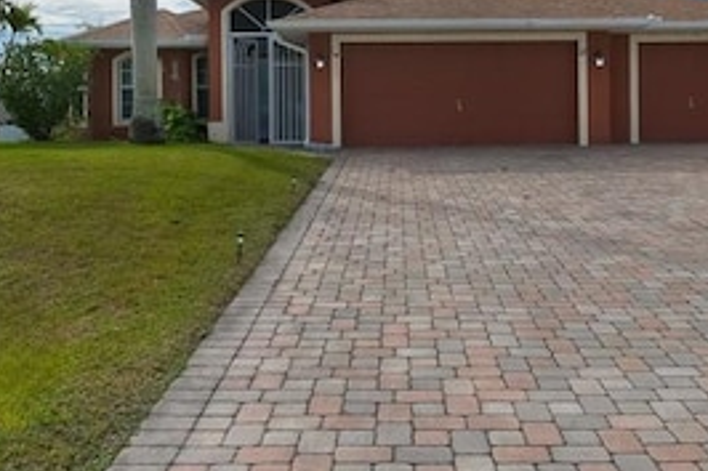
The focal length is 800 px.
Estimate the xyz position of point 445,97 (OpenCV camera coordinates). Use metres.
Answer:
(1.99, -3.00, 16.84)

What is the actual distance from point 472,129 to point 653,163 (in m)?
4.42

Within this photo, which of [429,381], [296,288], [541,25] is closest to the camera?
[429,381]

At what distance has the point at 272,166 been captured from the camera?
12.4m

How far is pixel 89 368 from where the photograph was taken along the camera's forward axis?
4.78 metres

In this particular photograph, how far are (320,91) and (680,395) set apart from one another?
1352 cm

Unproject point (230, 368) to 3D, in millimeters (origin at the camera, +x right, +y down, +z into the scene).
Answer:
(-687, 727, 4746)

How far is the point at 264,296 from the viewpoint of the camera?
6.22 meters

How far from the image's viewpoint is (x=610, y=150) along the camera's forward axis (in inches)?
624

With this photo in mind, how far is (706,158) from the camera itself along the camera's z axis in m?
14.3

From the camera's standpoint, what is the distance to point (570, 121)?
16.9 m

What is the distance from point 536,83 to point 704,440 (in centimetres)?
1408

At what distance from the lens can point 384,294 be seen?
620 centimetres

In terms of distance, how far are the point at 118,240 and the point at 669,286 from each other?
15.7 ft

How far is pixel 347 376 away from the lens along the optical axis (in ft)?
14.9

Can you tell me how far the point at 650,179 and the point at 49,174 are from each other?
27.4 ft

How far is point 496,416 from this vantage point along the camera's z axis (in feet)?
13.0

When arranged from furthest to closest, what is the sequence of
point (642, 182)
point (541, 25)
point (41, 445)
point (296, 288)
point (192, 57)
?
point (192, 57) → point (541, 25) → point (642, 182) → point (296, 288) → point (41, 445)

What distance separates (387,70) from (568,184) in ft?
21.4

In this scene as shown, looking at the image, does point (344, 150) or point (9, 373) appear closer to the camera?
point (9, 373)

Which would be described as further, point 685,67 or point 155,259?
point 685,67

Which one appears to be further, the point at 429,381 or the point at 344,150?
the point at 344,150

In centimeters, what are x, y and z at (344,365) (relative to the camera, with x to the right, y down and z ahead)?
(-4, 72, 472)
